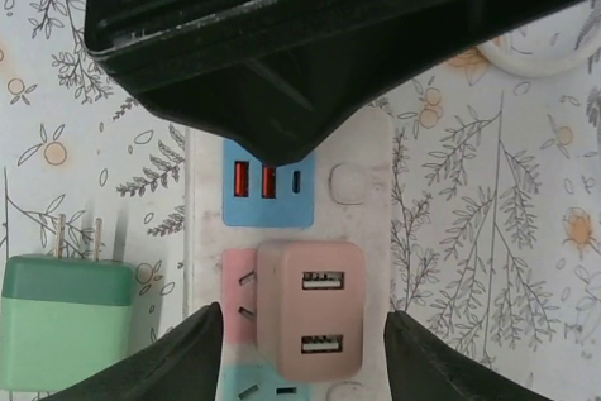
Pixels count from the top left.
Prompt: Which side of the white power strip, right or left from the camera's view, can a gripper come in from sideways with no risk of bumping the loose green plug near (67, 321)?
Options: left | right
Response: right

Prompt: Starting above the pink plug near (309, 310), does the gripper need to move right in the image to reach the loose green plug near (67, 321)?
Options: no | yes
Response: no

